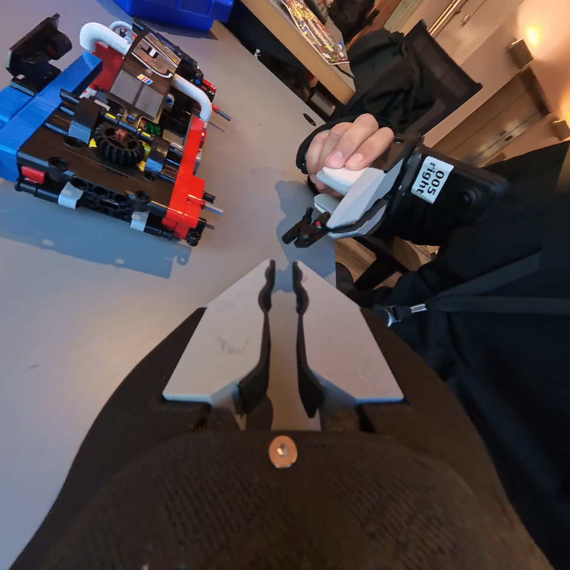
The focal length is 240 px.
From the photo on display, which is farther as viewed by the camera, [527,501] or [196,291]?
[527,501]

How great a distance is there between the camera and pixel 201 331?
8.4 centimetres

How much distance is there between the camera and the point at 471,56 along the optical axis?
3768 millimetres

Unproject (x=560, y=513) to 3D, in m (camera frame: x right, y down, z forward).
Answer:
(0.206, 0.172, 0.179)

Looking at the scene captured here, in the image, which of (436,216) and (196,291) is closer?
(196,291)

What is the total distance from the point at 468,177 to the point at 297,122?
1.139 ft

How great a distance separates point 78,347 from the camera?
0.378 feet

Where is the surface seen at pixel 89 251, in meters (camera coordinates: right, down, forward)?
(-0.113, -0.019, 0.139)

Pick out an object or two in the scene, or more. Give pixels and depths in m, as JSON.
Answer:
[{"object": "grey table", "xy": [92, 309], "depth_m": 0.126}, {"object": "small black lego assembly", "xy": [301, 230], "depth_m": 0.169}, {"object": "blue bin", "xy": [179, 13], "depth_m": 0.324}, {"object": "partly built lego car", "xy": [108, 139], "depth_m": 0.116}]

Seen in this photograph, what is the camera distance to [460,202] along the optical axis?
9.31 inches

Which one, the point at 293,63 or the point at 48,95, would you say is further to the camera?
the point at 293,63

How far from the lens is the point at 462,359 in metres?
0.248

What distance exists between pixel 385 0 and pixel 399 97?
2.742m

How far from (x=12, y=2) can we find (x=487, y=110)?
6.360 meters

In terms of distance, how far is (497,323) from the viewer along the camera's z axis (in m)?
0.240

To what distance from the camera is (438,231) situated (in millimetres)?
375

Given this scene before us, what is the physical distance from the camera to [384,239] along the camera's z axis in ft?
1.555

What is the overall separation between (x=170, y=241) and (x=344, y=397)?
0.521 feet
